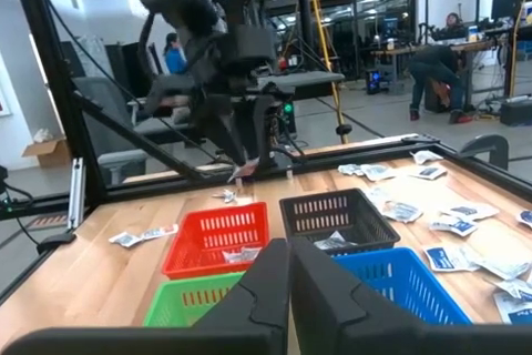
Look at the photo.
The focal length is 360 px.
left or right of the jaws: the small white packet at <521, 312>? right
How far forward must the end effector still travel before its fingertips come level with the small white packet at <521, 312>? 159 mm
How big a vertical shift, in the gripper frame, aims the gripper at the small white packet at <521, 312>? 154 mm down
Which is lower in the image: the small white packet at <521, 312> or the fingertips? the small white packet at <521, 312>
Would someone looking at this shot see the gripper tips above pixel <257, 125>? no
